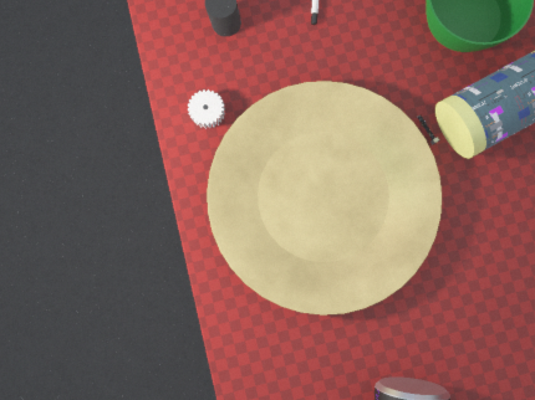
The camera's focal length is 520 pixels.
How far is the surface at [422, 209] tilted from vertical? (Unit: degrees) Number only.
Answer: 71
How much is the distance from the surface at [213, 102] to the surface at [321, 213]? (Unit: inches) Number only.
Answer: 6.9
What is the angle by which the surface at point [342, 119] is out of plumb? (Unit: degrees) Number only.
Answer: 72
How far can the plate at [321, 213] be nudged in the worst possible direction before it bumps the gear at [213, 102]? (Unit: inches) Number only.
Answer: 0.7
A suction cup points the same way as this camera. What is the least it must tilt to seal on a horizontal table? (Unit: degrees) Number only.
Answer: 6
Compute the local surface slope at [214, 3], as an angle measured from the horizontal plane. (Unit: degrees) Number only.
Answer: 0
